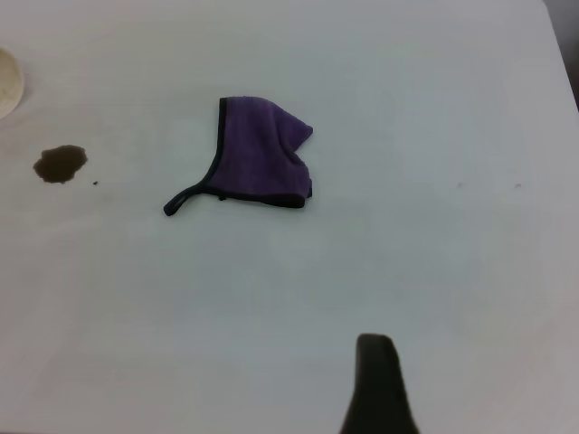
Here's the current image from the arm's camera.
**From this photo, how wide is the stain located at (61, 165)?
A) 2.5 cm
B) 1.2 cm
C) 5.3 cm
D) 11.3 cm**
C) 5.3 cm

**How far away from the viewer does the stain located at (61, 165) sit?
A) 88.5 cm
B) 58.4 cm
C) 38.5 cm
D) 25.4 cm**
B) 58.4 cm

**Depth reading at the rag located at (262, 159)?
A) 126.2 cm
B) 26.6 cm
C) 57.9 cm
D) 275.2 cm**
C) 57.9 cm

